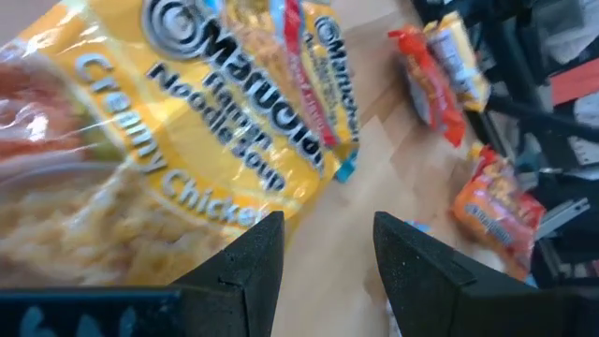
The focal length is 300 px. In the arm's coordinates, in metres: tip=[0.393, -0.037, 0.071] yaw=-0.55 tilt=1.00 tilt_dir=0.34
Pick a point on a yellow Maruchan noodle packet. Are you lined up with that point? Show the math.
Yellow Maruchan noodle packet: pixel (445, 33)
Where the gripper would land if lowered straight down: (221, 244)
Offset right in the image ≈ 0.224 m
Offset up in the image ≈ 0.253 m
Image right, in the arm's axes = (cos(yaw), sin(yaw)) = (cos(-0.55), sin(-0.55)) = (0.853, -0.523)
Image up, in the arm's axes = (-sin(yaw), cos(yaw)) = (0.523, 0.853)
Move = offset right × image right + offset up × image up = 0.224 × (0.853, -0.523) + 0.253 × (0.523, 0.853) = (0.323, 0.099) m
Goal = tip + move = (0.393, -0.037) + (0.323, 0.099) = (0.716, 0.062) m
Distance to move = √(0.323² + 0.099²) = 0.338 m
Lined up (within 0.02 m)? 0.338 ≥ 0.02, so no
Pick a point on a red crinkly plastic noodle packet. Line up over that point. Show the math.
Red crinkly plastic noodle packet: pixel (440, 111)
Where the gripper would land if lowered straight down: (221, 244)
Offset right in the image ≈ 0.224 m
Offset up in the image ≈ 0.159 m
Image right, in the arm's axes = (cos(yaw), sin(yaw)) = (cos(-0.55), sin(-0.55)) = (0.853, -0.523)
Image up, in the arm's axes = (-sin(yaw), cos(yaw)) = (0.523, 0.853)
Move = offset right × image right + offset up × image up = 0.224 × (0.853, -0.523) + 0.159 × (0.523, 0.853) = (0.274, 0.018) m
Goal = tip + move = (0.393, -0.037) + (0.274, 0.018) = (0.667, -0.019) m
Distance to move = √(0.274² + 0.018²) = 0.275 m
Already lined up (within 0.02 m)? 0.275 ≥ 0.02, so no
